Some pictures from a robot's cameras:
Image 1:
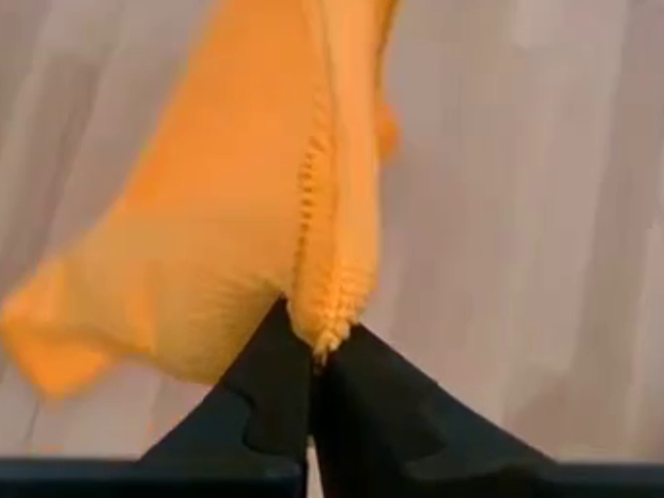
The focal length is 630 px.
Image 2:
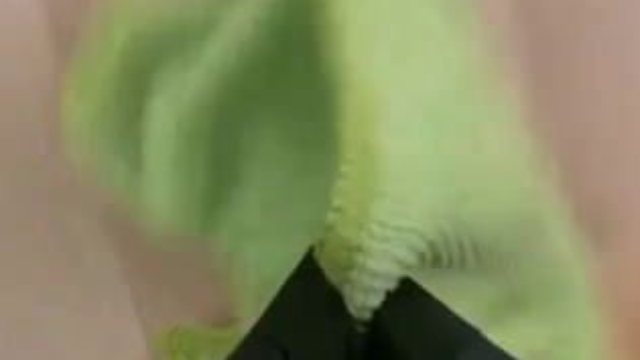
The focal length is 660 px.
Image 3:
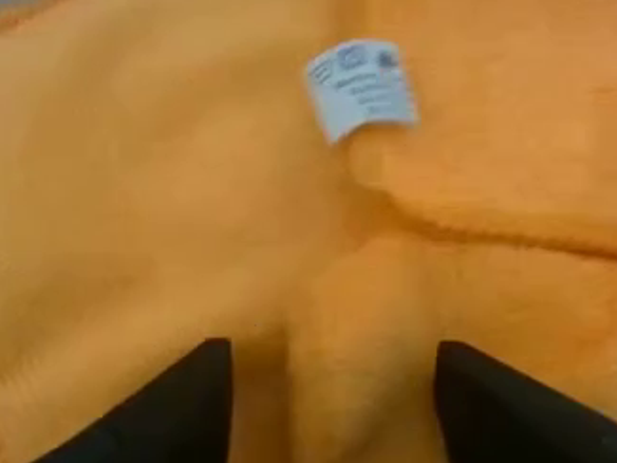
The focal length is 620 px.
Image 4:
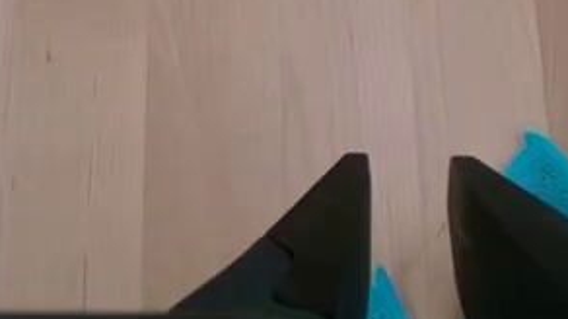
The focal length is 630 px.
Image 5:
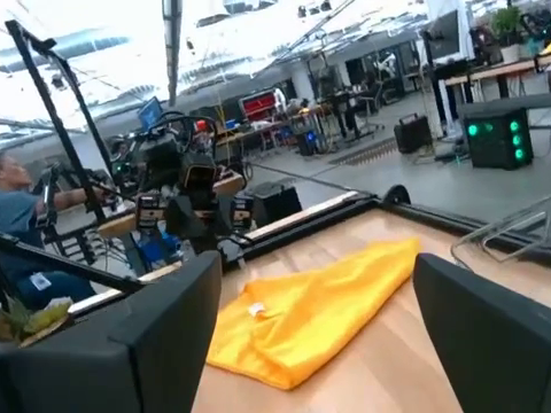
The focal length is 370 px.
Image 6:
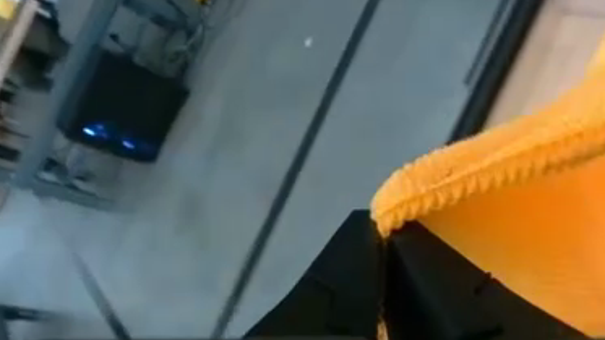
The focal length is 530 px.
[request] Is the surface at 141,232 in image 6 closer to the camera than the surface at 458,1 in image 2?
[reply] No.
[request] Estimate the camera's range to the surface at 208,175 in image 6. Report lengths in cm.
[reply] 264.3
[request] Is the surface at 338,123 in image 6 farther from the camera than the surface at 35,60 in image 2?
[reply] Yes.
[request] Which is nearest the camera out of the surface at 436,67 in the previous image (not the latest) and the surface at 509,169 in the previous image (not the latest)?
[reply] surface at 509,169 in the previous image (not the latest)
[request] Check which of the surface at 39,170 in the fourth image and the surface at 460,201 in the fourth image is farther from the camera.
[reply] surface at 39,170 in the fourth image
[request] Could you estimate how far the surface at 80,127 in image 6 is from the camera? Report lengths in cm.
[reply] 284.3
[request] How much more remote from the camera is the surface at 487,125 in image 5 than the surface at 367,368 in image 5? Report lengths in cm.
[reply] 292.8
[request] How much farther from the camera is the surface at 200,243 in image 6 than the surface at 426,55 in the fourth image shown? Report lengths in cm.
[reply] 230.5
